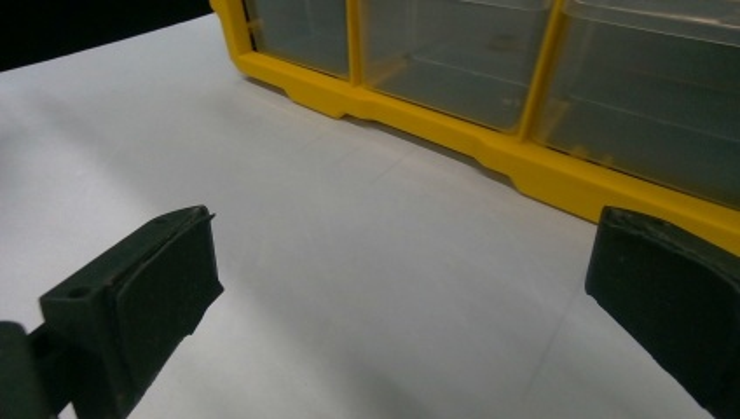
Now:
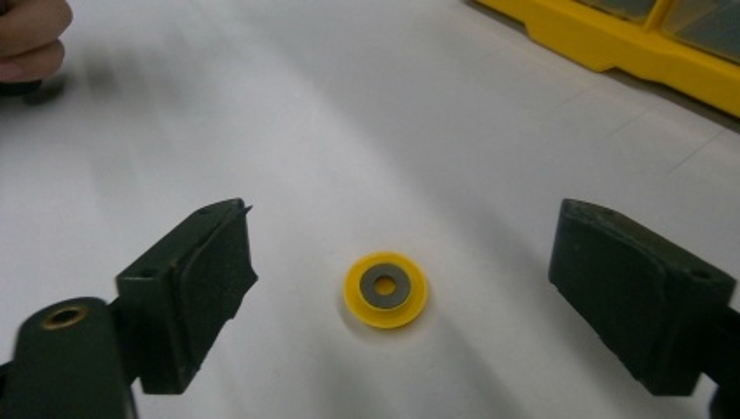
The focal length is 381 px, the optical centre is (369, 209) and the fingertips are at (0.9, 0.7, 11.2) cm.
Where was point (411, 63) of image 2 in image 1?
[190, 132]
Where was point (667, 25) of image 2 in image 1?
[366, 80]
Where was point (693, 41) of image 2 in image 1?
[383, 89]
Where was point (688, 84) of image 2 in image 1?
[387, 119]
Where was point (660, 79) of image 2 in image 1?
[372, 118]
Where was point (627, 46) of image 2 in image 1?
[343, 98]
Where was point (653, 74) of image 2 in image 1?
[366, 115]
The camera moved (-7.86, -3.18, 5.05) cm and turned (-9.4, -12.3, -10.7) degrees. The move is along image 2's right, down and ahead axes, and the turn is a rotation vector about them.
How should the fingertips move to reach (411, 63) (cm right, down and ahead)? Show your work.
Match in image 1: (190, 132)
Lens distortion: small
Corrected for the turn = (190, 132) rotated by (9.4, 12.3, 10.7) degrees = (297, 48)
Disparity in x = 297 - 411 = -114 px
Pixels from centre = 297 - 369 = -72 px
Depth = (focal length * move right - pixels from centre * move ahead) / disparity = (381 * (-7.86) - (-72) * 5.05) / (-114) = (-2994.66 - (-363.6)) / (-114) = -2631.06 / (-114) = 23.1 cm
Right of the camera = (x - centre x) * depth / focal length = (411 - 369) * 23.1 / 381 = 2.5 cm
Down from the camera = (y - centre y) * depth / focal length = (63 - 209) * 23.1 / 381 = -8.9 cm
Offset = (right, down, depth) - fingertips = (2.5, -8.9, 23.1) - (0.9, 0.7, 11.2) = (1.6, -9.6, 11.9) cm
Is that point where the fingertips would close? no
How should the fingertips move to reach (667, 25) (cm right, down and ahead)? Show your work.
Match in image 1: (366, 80)
Lens distortion: small
Corrected for the turn = (366, 80) rotated by (9.4, 12.3, 10.7) degrees = (485, 10)
Disparity in x = 485 - 667 = -182 px
Pixels from centre = 485 - 369 = 116 px
Depth = (focal length * move right - pixels from centre * move ahead) / disparity = (381 * (-7.86) - 116 * 5.05) / (-182) = (-2994.66 - 585.8) / (-182) = -3580.46 / (-182) = 19.7 cm
Right of the camera ~ 15.6 cm
Down from the camera ~ -9.6 cm
Offset = (right, down, depth) - fingertips = (15.6, -9.6, 19.7) - (0.9, 0.7, 11.2) = (14.7, -10.3, 8.5) cm
Is that point where the fingertips would close? no
